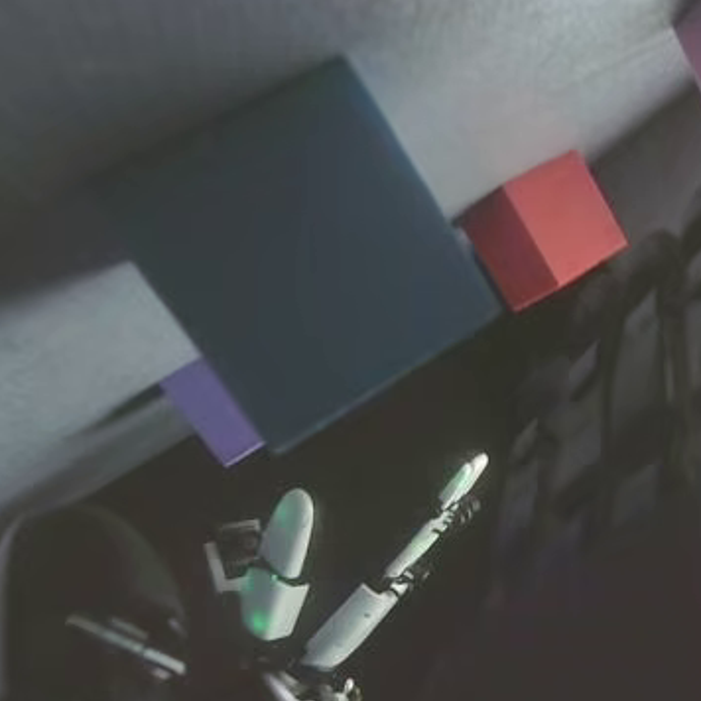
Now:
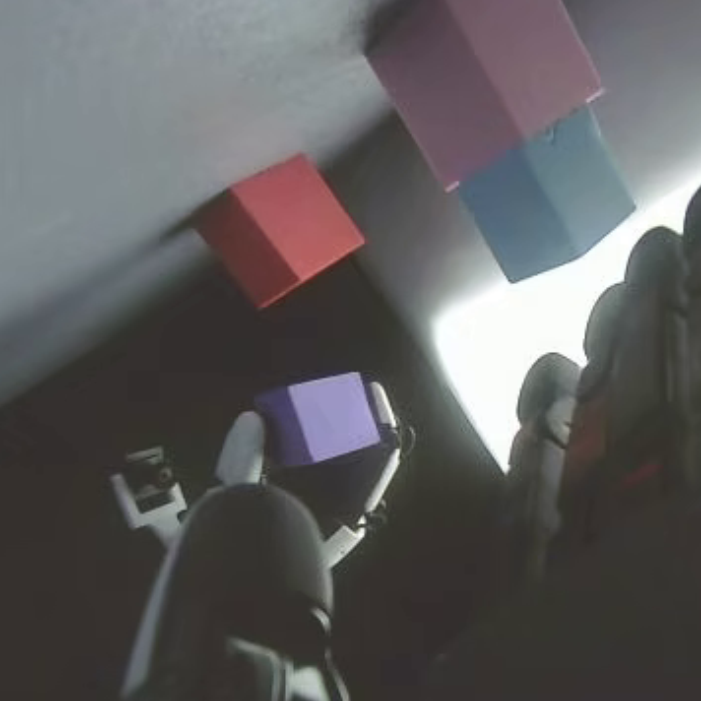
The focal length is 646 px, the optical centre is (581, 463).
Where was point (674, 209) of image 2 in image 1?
out of view
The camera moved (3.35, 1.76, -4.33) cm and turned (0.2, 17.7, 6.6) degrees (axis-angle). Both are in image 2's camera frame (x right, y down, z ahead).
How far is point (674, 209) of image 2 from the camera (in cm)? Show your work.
Same point in image 1: out of view, so can't triangulate
Depth by eye ≈ 45.0 cm
